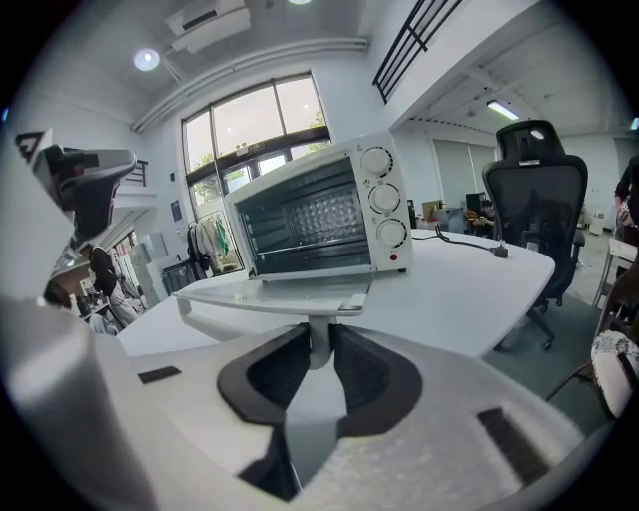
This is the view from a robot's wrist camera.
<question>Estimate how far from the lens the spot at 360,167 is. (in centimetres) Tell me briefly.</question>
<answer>The depth is 23 centimetres.</answer>
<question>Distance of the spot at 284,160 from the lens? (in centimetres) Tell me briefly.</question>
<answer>That's 286 centimetres.</answer>
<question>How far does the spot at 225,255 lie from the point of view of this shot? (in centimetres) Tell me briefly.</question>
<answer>The depth is 305 centimetres.</answer>
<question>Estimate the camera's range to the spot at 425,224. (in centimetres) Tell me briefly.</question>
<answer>About 244 centimetres from the camera.</answer>
